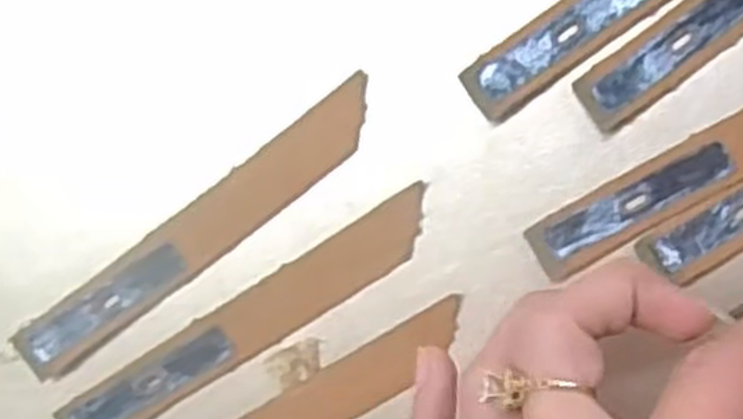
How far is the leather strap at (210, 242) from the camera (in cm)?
27.8
